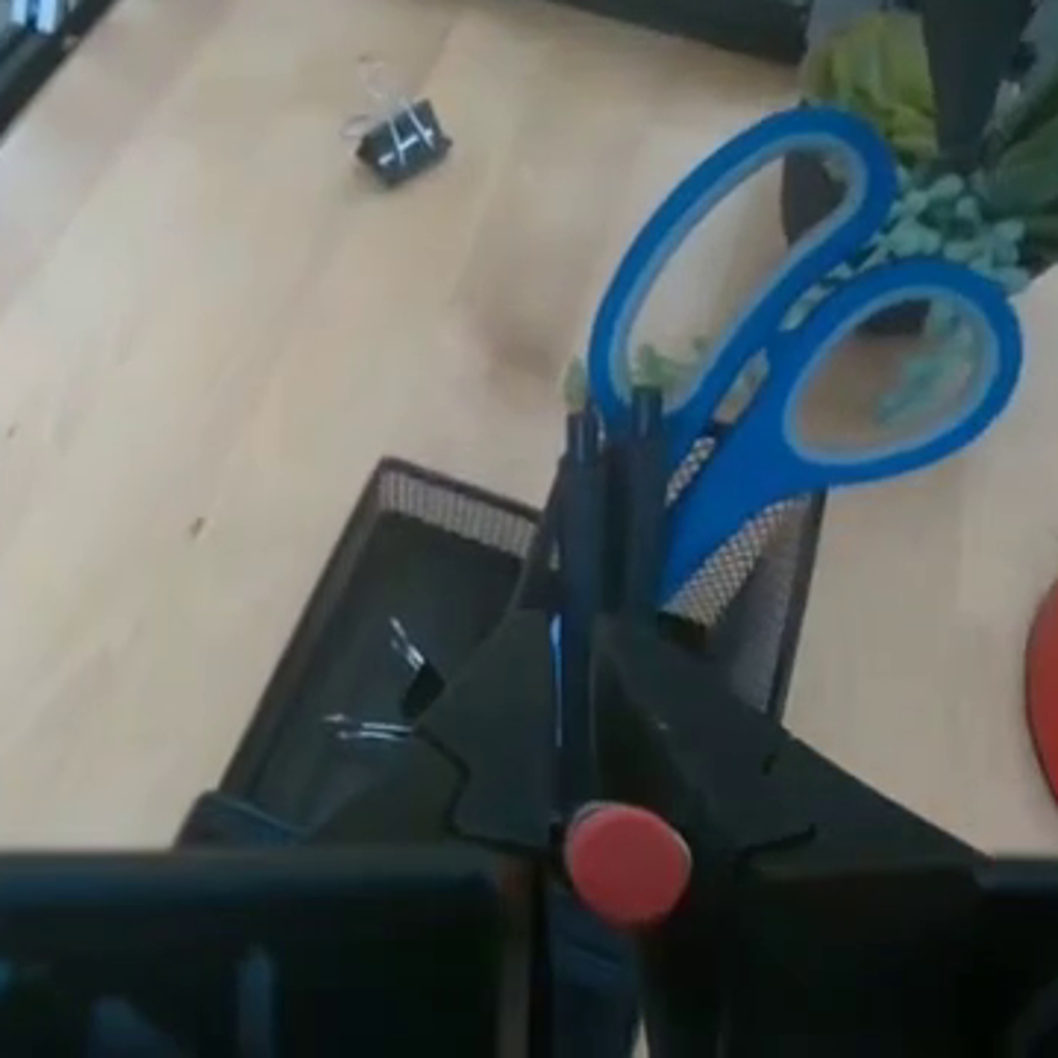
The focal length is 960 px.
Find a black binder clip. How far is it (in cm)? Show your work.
Pixel: (398, 133)
Endpoints: (355, 155), (409, 101)
Apparent size = √((409 - 355)² + (155 - 101)²) = 76 px
Physical size ≈ 2.9 cm
Distance = focal length · physical size / apparent size = 960 · 2.9 / 76 = 36.6 cm
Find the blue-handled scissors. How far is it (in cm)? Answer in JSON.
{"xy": [762, 468], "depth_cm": 19.7}
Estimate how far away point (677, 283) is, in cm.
35.8
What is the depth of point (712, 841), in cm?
6.2
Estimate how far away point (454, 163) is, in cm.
37.9
